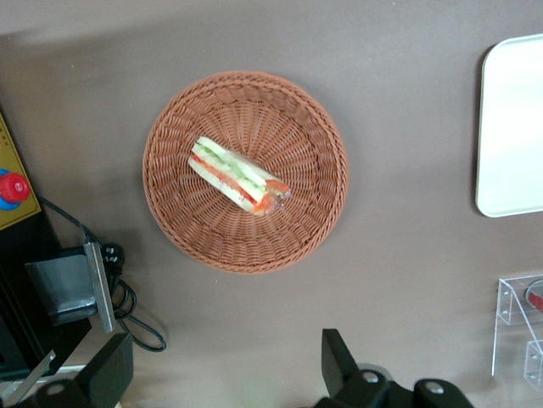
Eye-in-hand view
What's the z-distance of the sandwich at x=239, y=176 from the camera?
Options: 12 centimetres | 22 centimetres | 6 centimetres | 42 centimetres
Answer: 42 centimetres
Out of the basket at x=179, y=205 and the point at x=322, y=342, which one is the farther away?
Options: the basket at x=179, y=205 | the point at x=322, y=342
Answer: the basket at x=179, y=205
How distant is the basket at x=179, y=205 from the sandwich at x=239, y=176?
Options: 21 centimetres | 10 centimetres | 15 centimetres
Answer: 15 centimetres
how far is the desk at x=407, y=281 from the point at x=133, y=342 in real life
Options: 25 centimetres | 52 centimetres | 36 centimetres
Answer: 52 centimetres
For this image, determine the depth of the desk at x=407, y=281.
Options: 38 centimetres | 59 centimetres | 25 centimetres
Answer: 59 centimetres
I'd like the distance from the camera to the point at x=103, y=105.
Options: 23 centimetres | 11 centimetres | 49 centimetres
Answer: 49 centimetres
